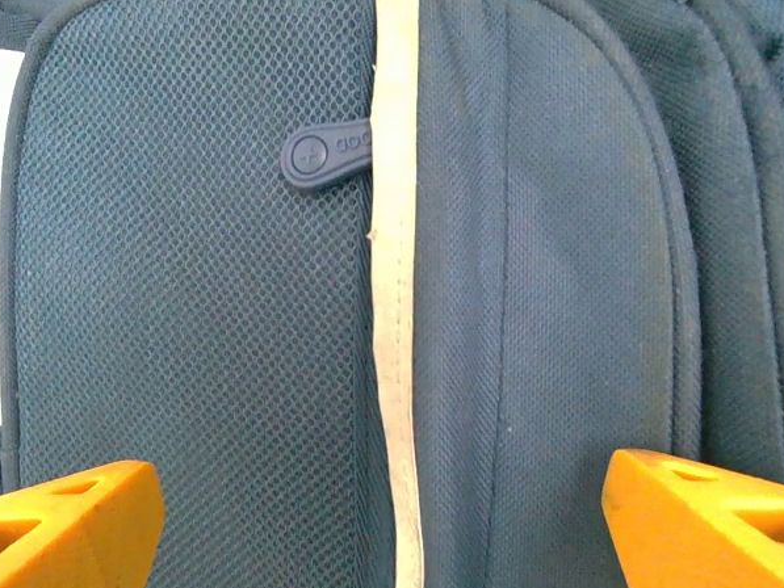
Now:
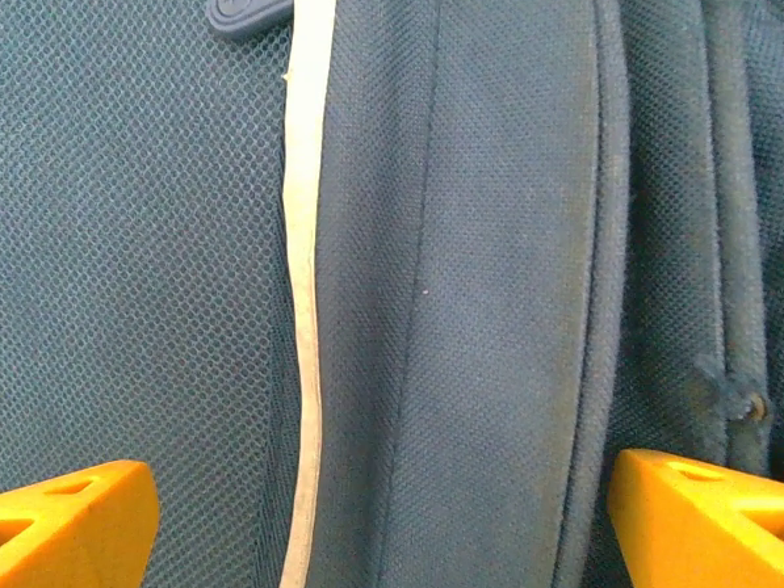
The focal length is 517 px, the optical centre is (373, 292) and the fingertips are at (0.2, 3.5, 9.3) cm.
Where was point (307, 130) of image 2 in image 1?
[393, 284]
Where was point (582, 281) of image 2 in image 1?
[664, 426]
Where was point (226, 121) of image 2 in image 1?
[300, 262]
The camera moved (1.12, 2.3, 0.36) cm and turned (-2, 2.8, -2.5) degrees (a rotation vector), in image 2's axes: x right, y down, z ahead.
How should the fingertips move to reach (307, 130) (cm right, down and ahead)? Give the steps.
In image 1: (393, 284)
Lens distortion: small
Corrected for the turn = (393, 284) rotated by (2, -2.8, 2.5) degrees = (368, 266)
Disparity in y = 266 - 130 = 136 px
Pixels from centre = 266 - 292 = -26 px
Depth = (focal length * move down - pixels from centre * move ahead) / disparity = (517 * 2.3 - (-26) * 0.36) / 136 = (1189.1 - (-9.36)) / 136 = 1198.46 / 136 = 8.8 cm
Right of the camera = (x - centre x) * depth / focal length = (307 - 373) * 8.8 / 517 = -1.1 cm
Down from the camera = (y - centre y) * depth / focal length = (130 - 292) * 8.8 / 517 = -2.8 cm
From the fingertips = (right, down, depth) - fingertips = (-1.1, -2.8, 8.8) - (0.2, 3.5, 9.3) = (-1.3, -6.3, -0.5) cm
Is that point where the fingertips would close? no
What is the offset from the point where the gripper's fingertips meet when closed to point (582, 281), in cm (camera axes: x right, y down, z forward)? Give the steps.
In image 1: (664, 426)
Lens distortion: small
Corrected for the turn = (664, 426) rotated by (2, -2.8, 2.5) degrees = (624, 415)
Disparity in y = 415 - 281 = 134 px
Pixels from centre = 415 - 292 = 123 px
Depth = (focal length * move down - pixels from centre * move ahead) / disparity = (517 * 2.3 - 123 * 0.36) / 134 = (1189.1 - 44.28) / 134 = 1144.82 / 134 = 8.5 cm
Right of the camera = (x - centre x) * depth / focal length = (582 - 373) * 8.5 / 517 = 3.4 cm
Down from the camera = (y - centre y) * depth / focal length = (281 - 292) * 8.5 / 517 = -0.2 cm
From the fingertips = (right, down, depth) - fingertips = (3.4, -0.2, 8.5) - (0.2, 3.5, 9.3) = (3.2, -3.7, -0.8) cm
Is that point where the fingertips would close? no
